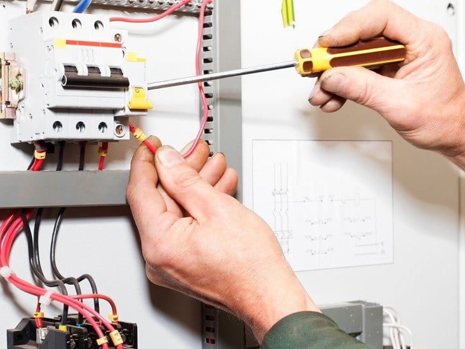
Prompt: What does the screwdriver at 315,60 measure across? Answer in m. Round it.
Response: 0.02 m

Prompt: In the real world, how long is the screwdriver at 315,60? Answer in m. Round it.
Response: 0.20 m

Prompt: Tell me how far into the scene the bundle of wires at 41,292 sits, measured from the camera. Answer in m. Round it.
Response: 0.88 m

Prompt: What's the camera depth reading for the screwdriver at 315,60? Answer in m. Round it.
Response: 0.88 m

